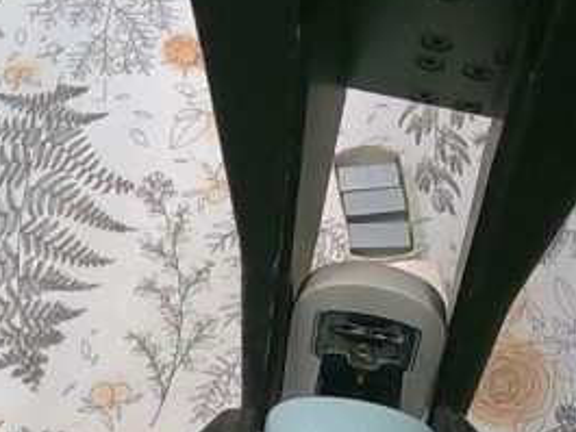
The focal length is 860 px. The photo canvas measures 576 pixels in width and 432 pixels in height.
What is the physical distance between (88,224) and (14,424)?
9.5cm

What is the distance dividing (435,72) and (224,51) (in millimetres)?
58

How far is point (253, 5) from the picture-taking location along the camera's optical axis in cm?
12.7

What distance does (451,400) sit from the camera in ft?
0.508

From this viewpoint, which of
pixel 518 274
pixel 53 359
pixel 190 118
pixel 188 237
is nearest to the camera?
pixel 518 274

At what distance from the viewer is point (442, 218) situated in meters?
0.385

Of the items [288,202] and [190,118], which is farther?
[190,118]

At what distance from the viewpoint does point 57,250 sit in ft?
1.260

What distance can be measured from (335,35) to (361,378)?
6.1 centimetres

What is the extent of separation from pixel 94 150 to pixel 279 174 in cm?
28.6

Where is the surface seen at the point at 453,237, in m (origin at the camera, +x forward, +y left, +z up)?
(0.379, -0.074, -0.010)

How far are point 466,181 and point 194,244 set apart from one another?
0.127 m

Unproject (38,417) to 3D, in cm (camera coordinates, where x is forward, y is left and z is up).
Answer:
(34.3, 10.0, -8.1)

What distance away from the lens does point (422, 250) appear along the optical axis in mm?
376

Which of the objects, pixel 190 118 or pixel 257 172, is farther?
pixel 190 118

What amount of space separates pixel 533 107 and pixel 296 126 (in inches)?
1.44

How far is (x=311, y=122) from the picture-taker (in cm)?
14.5

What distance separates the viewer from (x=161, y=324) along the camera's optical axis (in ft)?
1.189

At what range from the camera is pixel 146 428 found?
1.110 ft

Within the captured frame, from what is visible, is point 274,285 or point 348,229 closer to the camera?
point 274,285

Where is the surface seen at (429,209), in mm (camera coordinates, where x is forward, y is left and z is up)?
(388, -64, 3)

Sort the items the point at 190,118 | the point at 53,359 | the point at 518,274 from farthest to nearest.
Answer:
the point at 190,118
the point at 53,359
the point at 518,274

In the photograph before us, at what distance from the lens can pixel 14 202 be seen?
399mm
